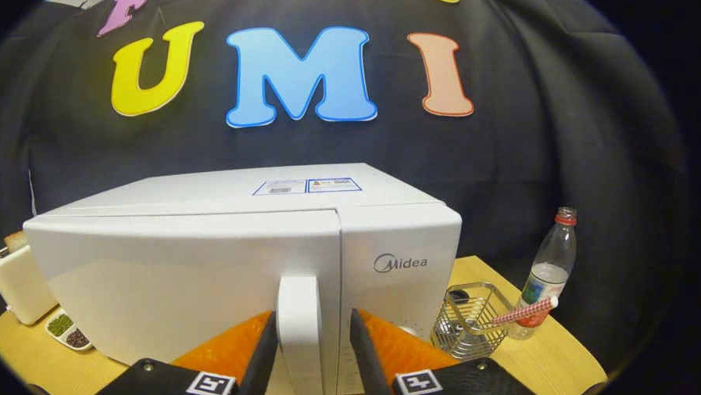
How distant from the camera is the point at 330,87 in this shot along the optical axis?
55.1 centimetres

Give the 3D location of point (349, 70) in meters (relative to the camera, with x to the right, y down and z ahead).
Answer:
(0.008, -0.353, 0.548)

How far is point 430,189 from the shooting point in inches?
24.16

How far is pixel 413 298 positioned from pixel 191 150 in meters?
0.598

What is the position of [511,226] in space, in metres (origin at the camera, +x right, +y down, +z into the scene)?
(0.478, 0.087, 0.644)

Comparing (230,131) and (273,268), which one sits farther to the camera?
(230,131)

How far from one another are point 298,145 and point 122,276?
497mm

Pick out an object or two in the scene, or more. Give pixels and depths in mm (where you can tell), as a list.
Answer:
- small divided dish (68, 331)
- checked straw (522, 311): 191 mm
- toaster (21, 281)
- control panel (400, 289): 135 mm

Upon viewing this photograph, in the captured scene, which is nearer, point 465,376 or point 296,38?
point 465,376

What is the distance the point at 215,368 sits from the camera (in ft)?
0.225

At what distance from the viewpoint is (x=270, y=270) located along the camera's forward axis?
0.124m

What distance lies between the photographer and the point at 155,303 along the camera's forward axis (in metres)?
0.120

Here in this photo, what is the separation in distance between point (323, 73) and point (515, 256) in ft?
2.639

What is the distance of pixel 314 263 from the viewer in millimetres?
125

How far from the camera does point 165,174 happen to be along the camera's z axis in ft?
1.681

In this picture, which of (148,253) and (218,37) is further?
(218,37)

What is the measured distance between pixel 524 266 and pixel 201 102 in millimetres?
1050

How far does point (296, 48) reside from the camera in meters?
0.515
